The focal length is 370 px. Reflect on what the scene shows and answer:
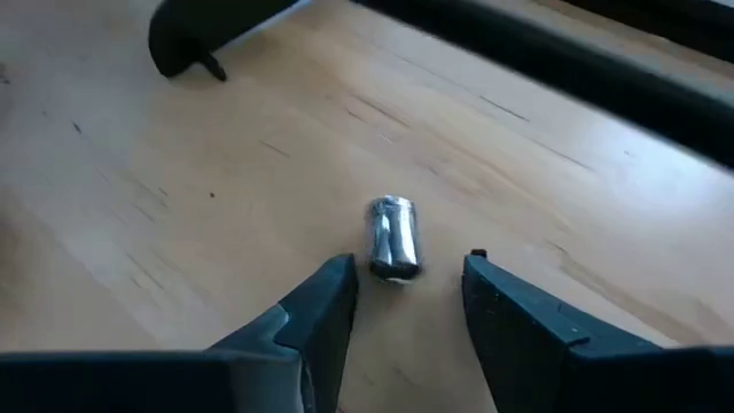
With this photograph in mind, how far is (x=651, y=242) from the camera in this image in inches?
4.67

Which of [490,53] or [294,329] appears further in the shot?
[490,53]

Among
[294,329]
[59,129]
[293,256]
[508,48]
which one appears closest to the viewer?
[294,329]

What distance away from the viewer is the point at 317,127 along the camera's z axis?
0.140m

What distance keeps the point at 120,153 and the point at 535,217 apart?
0.146 m

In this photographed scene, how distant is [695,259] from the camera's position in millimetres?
116

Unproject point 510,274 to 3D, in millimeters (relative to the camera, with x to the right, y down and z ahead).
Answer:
(33, 16, 90)

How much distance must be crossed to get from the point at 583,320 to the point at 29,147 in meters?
0.179

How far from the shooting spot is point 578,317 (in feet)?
0.221

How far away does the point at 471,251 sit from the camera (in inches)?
4.52

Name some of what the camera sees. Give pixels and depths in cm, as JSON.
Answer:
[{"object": "socket", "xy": [391, 239], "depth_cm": 10.5}]

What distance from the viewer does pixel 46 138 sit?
0.442ft

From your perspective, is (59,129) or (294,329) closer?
(294,329)

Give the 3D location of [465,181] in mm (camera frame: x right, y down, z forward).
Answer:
(32, -9, 129)

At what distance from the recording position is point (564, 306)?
7.2 cm

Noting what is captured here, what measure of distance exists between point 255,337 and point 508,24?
0.171 metres

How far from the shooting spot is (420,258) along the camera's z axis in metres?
0.112

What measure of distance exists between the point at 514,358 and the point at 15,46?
0.226 metres
